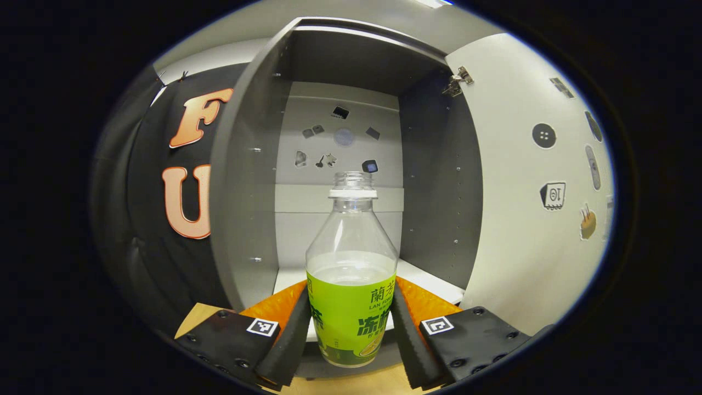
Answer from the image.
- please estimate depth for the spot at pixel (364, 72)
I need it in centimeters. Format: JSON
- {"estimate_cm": 36.0}
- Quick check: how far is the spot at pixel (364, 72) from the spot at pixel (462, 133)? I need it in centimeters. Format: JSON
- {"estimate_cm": 32.2}
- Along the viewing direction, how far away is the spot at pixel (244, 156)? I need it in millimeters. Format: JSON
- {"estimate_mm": 168}
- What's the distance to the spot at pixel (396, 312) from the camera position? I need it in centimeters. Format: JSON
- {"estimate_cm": 9.0}
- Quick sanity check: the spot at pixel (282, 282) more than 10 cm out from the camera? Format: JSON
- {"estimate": true}
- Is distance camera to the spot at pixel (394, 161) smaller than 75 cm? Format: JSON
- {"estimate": true}
